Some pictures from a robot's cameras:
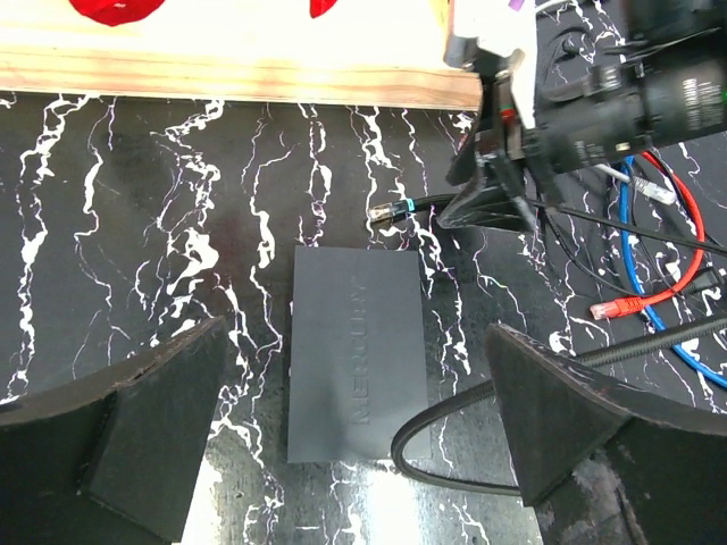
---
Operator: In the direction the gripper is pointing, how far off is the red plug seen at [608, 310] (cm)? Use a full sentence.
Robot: Counting only the direction the gripper points, the red plug seen at [608, 310] is ahead of the jaw tips by 14.9cm.
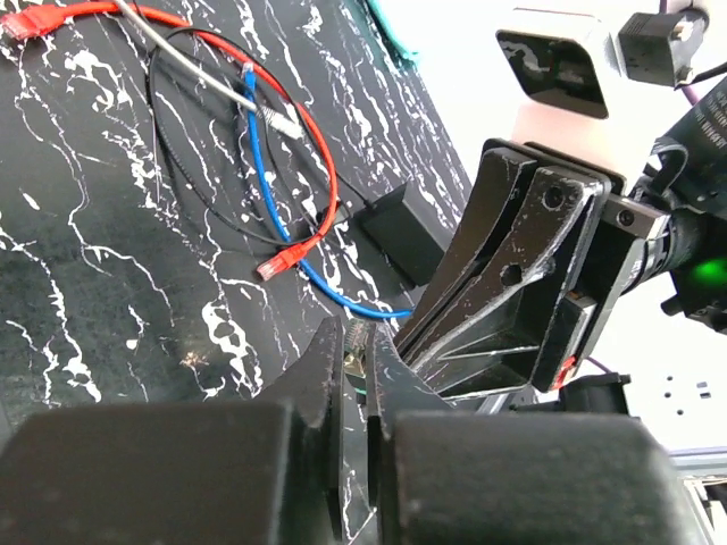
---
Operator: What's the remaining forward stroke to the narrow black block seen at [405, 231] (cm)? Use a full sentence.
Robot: The fingertips would draw even with the narrow black block seen at [405, 231] after a forward move of 25.0cm.
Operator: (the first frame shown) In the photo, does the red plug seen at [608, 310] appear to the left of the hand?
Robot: no
